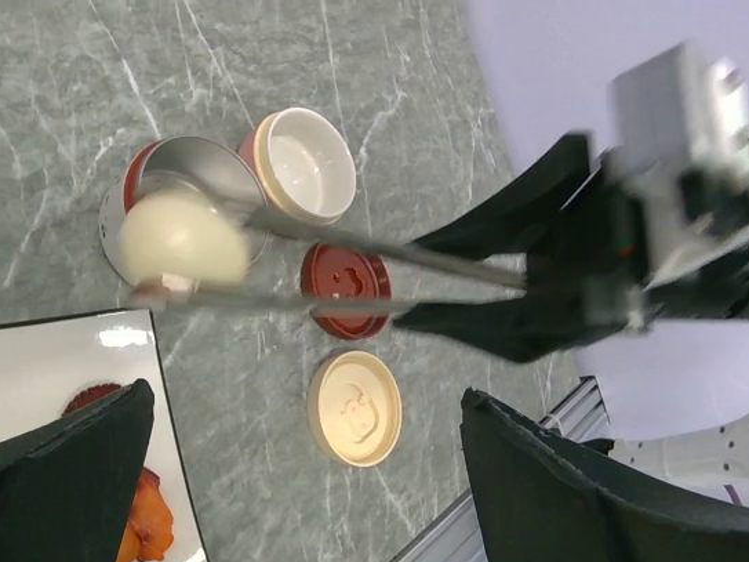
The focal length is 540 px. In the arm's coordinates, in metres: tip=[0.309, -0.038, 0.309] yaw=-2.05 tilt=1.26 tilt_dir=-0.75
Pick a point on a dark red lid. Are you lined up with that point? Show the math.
Dark red lid: at (335, 272)
Spot straight below the gripper: (43, 449)
Error right in the picture ~ 0.254 m
Error up in the picture ~ 0.199 m
Picture right, in the arm's axes = (cos(yaw), sin(yaw)) = (cos(-2.05), sin(-2.05)) = (-0.461, -0.887)
Picture up, in the arm's axes = (-sin(yaw), cos(yaw)) = (0.887, -0.461)
Move = error right * picture right + error up * picture up = 0.254 * (-0.461, -0.887) + 0.199 * (0.887, -0.461) = (0.059, -0.317) m
New position = tip + move = (0.309, -0.038) + (0.059, -0.317) = (0.368, -0.355) m
Distance to move = sqrt(0.059**2 + (-0.317)**2) = 0.322 m
Lined up (within 0.02 m)? 0.322 >= 0.02, so no
